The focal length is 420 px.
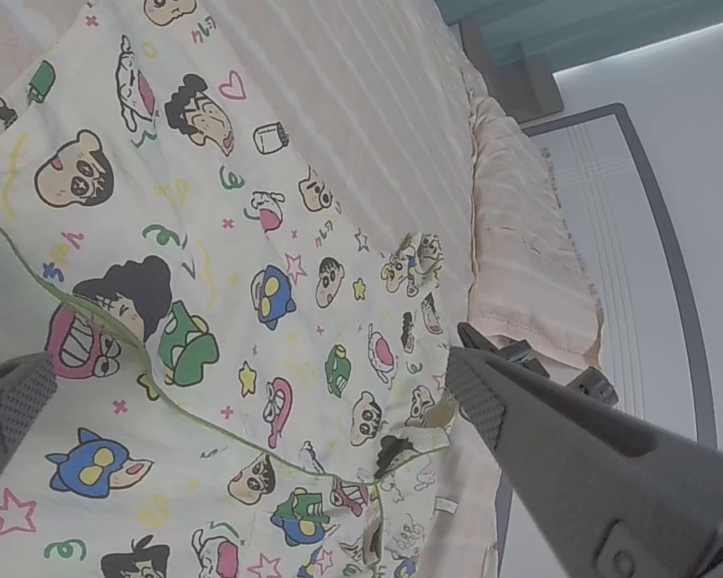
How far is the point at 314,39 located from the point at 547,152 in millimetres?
1157

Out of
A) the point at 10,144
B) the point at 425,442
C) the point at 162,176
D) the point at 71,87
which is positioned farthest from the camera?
the point at 425,442

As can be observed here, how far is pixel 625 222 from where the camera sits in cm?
111.0

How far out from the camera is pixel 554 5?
1.301m

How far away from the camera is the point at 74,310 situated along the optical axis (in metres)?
0.162

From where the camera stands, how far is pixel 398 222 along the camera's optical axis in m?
0.530

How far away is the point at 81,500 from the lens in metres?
0.171

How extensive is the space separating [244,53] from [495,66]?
1.608 meters

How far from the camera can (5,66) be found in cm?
13.1

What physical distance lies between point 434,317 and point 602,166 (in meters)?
0.973

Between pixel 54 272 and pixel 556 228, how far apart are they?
110.2cm

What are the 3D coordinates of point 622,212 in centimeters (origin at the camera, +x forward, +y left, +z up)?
(112.7, -74.1, 16.8)

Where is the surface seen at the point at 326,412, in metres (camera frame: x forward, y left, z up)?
(0.354, 0.025, -0.102)

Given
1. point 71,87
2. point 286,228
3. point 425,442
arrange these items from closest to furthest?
1. point 71,87
2. point 286,228
3. point 425,442

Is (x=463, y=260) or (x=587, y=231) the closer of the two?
(x=463, y=260)

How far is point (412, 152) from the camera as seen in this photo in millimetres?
612

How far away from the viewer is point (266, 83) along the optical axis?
315 mm

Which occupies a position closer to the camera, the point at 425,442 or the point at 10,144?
the point at 10,144

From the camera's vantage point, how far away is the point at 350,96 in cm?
45.3

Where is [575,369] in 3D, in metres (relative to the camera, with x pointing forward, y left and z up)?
(0.996, -0.499, -0.205)

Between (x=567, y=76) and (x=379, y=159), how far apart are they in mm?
1435

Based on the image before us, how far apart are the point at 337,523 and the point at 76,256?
274 millimetres

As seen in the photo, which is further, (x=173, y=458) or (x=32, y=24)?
(x=173, y=458)
